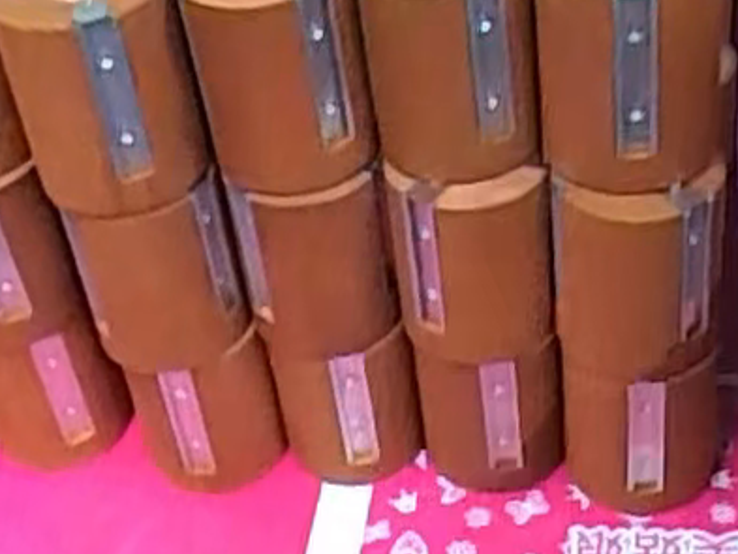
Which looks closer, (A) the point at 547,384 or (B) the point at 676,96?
(B) the point at 676,96

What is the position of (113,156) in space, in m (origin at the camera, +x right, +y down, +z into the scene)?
(-0.117, -0.055, 0.632)

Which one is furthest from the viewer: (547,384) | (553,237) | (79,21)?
(547,384)

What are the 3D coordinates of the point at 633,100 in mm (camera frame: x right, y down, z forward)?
(116, -78, 600)

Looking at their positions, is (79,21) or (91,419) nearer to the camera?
(79,21)

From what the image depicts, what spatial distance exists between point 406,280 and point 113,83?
172mm

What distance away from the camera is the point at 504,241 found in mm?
651

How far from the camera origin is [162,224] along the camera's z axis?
0.672 meters

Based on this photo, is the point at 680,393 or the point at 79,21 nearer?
the point at 79,21

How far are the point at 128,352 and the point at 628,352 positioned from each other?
25.6 centimetres

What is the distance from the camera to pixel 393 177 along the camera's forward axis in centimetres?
64.3

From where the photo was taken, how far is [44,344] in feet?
2.435

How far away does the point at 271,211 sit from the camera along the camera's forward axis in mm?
657

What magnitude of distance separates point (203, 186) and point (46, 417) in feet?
0.657

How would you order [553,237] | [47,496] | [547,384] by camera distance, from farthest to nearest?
[47,496] > [547,384] > [553,237]

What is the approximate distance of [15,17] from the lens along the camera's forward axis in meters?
0.592

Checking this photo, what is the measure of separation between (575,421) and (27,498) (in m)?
0.317

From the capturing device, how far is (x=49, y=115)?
24.71 inches

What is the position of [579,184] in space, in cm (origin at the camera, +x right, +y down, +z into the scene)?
(9.7, -4.3, 63.1)

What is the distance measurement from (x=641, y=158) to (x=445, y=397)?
180mm

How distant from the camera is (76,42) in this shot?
0.587 metres

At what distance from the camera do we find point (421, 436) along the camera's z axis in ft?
2.486

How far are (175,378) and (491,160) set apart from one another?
0.205m
